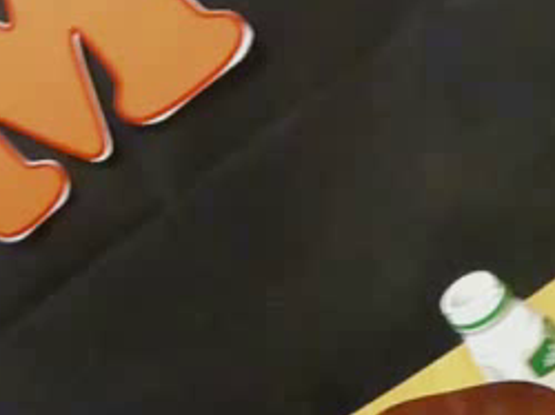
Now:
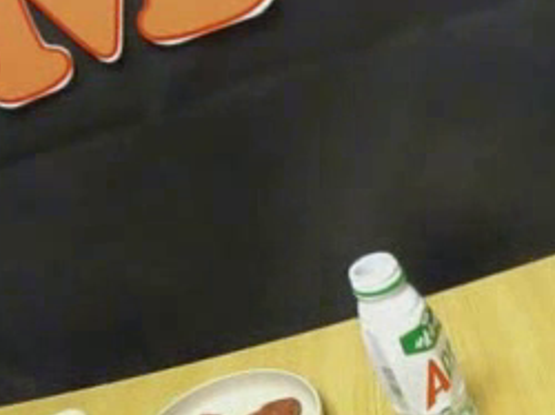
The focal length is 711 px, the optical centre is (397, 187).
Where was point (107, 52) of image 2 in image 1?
[96, 149]
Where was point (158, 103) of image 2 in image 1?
[170, 186]
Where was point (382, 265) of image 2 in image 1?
[480, 286]
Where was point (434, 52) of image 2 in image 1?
[441, 40]
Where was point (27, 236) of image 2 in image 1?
[89, 358]
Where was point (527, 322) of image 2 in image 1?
out of view
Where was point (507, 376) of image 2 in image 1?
out of view
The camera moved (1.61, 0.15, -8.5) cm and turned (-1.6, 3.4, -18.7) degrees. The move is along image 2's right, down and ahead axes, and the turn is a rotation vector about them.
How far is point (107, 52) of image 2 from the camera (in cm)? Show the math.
Match in image 1: (96, 149)
Lens distortion: too large to triangulate
Estimated depth: about 75.2 cm
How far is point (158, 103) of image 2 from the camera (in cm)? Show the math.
Match in image 1: (170, 186)
Lens distortion: too large to triangulate
Estimated depth: about 78.1 cm
